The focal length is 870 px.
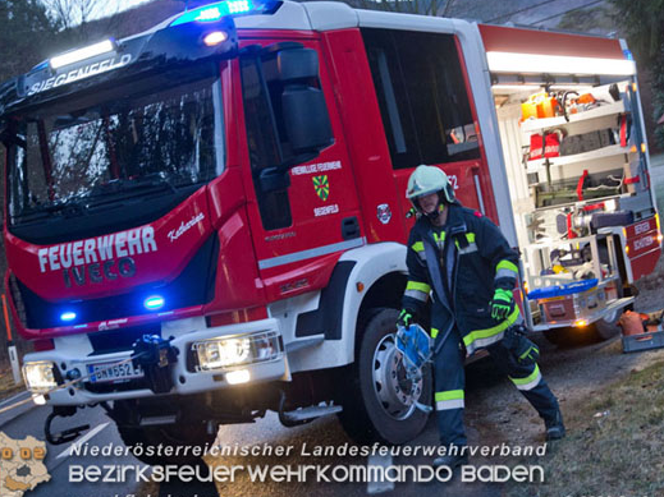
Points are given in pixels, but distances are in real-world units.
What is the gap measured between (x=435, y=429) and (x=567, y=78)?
4.69 metres

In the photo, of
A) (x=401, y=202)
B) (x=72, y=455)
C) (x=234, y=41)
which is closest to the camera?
(x=234, y=41)

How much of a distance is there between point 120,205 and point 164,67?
0.89 metres

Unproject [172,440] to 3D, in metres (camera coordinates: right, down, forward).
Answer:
(-1.26, 1.52, 6.87)

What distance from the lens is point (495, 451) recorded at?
5.73 meters

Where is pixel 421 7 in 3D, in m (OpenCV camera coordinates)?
(2.48, -6.68, 23.86)

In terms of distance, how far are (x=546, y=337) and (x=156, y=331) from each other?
17.8 feet

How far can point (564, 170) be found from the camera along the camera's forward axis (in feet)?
33.0

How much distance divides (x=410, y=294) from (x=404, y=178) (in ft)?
3.69

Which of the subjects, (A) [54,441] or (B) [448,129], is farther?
(B) [448,129]

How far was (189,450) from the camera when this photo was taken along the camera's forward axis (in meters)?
7.02

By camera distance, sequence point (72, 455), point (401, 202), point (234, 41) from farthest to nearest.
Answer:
point (72, 455) > point (401, 202) > point (234, 41)

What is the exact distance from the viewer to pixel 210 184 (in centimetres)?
512

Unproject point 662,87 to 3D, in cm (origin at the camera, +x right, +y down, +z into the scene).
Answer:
(687, -335, 1787)

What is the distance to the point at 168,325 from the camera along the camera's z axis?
17.4 feet

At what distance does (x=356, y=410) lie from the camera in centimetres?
575

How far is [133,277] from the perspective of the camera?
5.33 m

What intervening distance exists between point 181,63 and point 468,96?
284 centimetres

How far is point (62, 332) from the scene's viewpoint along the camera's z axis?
18.7ft

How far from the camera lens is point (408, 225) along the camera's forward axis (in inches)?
254

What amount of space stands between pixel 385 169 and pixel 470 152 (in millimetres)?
1193

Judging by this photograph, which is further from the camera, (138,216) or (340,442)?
(340,442)

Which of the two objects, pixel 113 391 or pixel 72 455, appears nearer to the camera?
pixel 113 391
